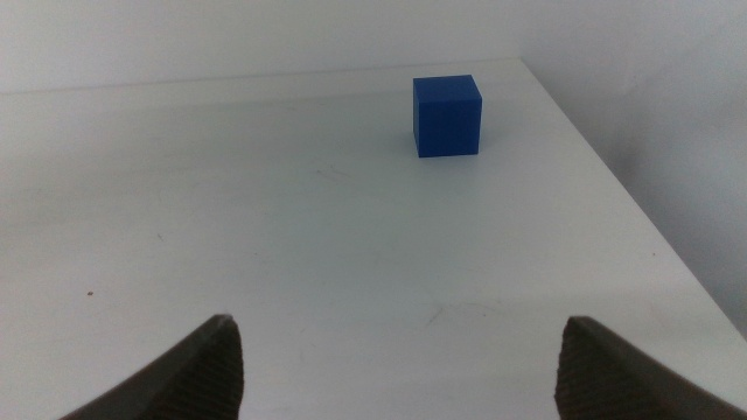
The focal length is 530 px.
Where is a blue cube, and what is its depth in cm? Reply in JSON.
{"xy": [447, 99], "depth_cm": 42.2}
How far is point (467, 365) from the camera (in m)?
0.273
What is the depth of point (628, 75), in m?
0.632
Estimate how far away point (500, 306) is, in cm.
30.6
